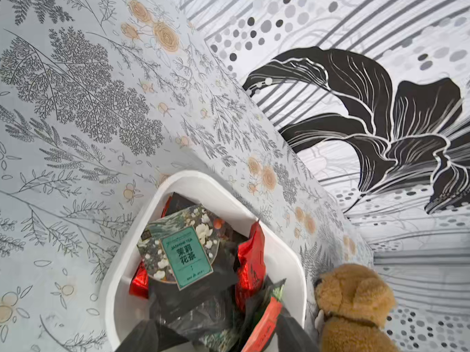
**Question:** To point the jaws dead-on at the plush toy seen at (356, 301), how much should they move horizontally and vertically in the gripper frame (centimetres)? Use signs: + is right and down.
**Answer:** 23.9, 22.9

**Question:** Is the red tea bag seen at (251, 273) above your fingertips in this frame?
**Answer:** yes

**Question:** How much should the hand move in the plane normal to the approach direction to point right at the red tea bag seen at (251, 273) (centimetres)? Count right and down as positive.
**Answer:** 4.1, 8.7

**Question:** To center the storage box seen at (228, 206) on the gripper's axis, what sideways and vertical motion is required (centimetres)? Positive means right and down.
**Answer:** 1.8, 3.9

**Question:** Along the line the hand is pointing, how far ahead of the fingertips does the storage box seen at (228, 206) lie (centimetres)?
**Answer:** 16.8

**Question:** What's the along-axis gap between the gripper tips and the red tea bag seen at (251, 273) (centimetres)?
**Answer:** 12.0

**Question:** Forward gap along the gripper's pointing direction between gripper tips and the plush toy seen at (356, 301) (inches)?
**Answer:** 8.1

